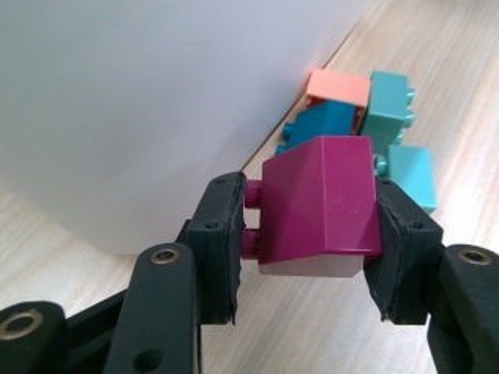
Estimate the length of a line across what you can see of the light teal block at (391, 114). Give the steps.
Actual size ≈ 2.3 cm
Opposite edges: (366, 109), (412, 119)
Size in pixels = sqrt((412 - 366)^2 + (119 - 109)^2) = 47 px
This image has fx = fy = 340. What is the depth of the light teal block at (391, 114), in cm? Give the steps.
Depth = focal length * actual size / size in pixels = 340 * 2.3 / 47 = 16.6 cm
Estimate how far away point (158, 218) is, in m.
0.13
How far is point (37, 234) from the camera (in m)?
0.17
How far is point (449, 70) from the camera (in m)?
0.23
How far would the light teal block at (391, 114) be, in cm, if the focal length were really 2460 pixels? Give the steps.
Depth = focal length * actual size / size in pixels = 2460 * 2.3 / 47 = 120.4 cm
